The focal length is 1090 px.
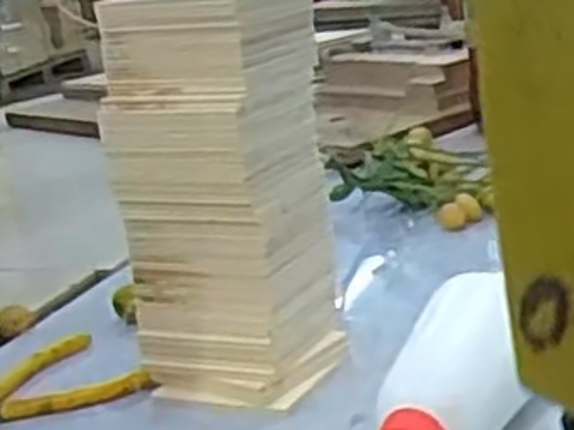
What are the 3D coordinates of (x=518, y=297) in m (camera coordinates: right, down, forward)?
(0.037, 0.013, 0.173)

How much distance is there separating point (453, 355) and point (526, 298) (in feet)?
1.032

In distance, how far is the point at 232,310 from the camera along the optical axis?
0.563 metres

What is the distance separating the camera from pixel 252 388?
1.845ft

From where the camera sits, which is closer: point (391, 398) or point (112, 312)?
point (391, 398)

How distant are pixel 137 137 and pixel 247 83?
65 millimetres

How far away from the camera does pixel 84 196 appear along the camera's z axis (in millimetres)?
1099

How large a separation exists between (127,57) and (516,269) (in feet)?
1.350

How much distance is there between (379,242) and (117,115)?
30.0cm

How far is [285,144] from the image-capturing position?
0.560 m

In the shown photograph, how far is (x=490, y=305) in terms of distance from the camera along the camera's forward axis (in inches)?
19.99

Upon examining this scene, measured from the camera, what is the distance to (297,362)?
1.903 feet

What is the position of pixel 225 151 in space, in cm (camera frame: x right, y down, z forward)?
(-2.9, -3.0, 52.8)

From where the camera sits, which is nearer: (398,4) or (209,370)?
(209,370)

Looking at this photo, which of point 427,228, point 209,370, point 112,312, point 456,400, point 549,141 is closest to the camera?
point 549,141

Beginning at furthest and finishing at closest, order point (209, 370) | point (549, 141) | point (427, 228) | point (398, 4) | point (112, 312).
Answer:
1. point (398, 4)
2. point (427, 228)
3. point (112, 312)
4. point (209, 370)
5. point (549, 141)

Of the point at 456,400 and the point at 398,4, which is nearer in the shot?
the point at 456,400

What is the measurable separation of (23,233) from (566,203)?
0.920 meters

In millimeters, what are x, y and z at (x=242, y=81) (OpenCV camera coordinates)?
(-21, -64, 525)

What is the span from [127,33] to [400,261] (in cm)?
28.5

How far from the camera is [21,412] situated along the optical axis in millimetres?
602

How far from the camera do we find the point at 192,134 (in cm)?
53.6

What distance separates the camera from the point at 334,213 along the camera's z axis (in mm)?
870
